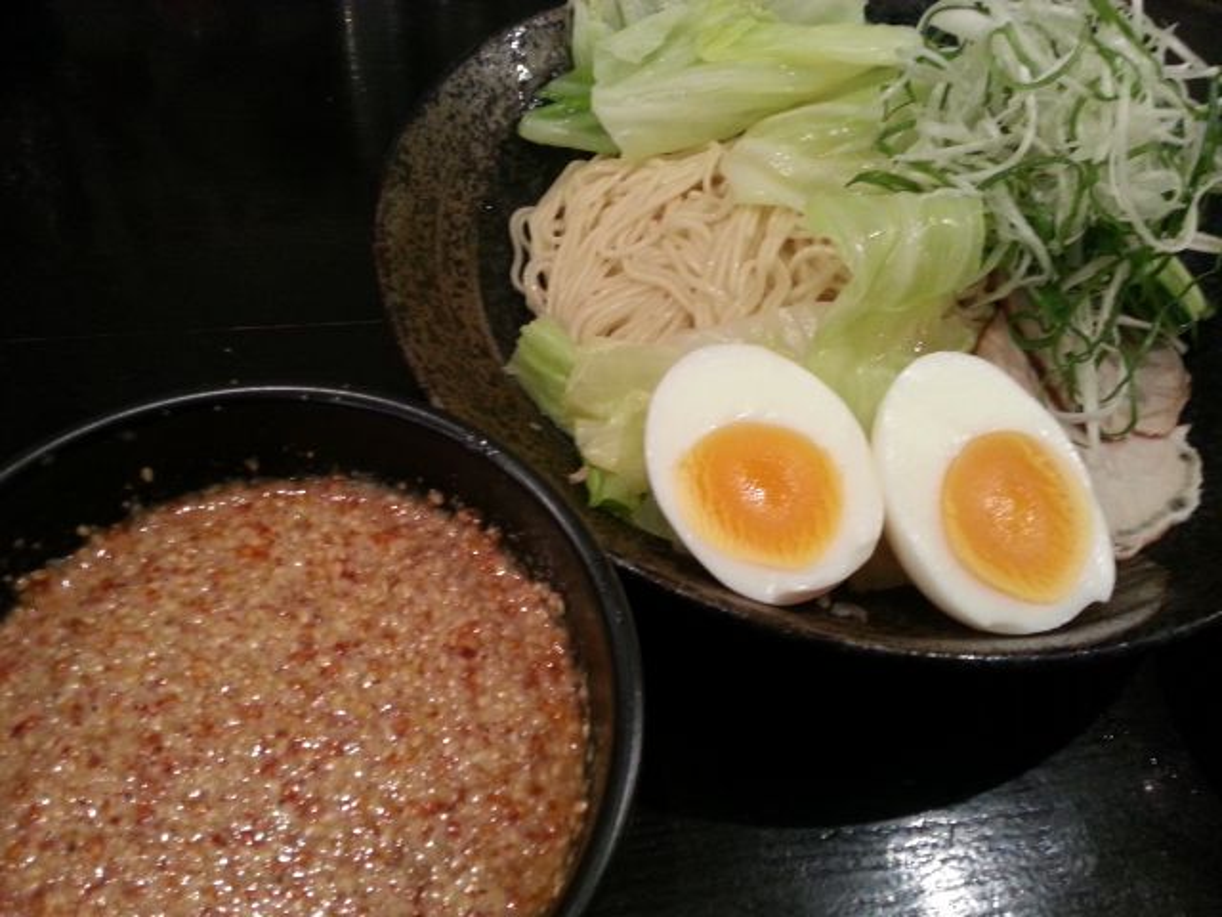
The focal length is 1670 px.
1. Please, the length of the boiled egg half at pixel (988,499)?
56 mm.
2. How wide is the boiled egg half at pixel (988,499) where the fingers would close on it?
39 mm.
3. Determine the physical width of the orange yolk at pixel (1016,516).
26 mm.
